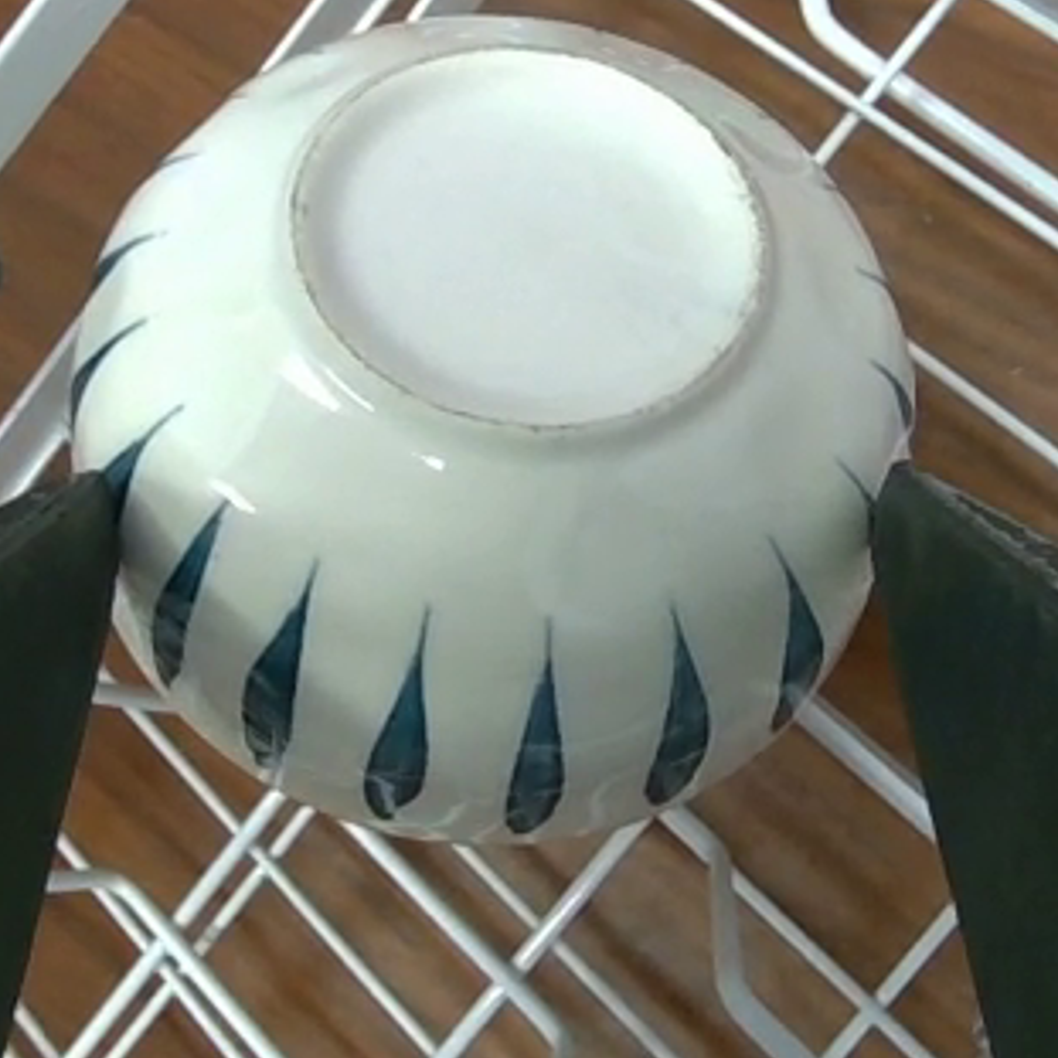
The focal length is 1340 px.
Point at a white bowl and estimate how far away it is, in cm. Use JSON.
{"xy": [491, 375], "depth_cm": 13.6}
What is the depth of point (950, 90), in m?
0.254
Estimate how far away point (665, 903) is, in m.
0.242
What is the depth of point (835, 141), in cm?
24.8
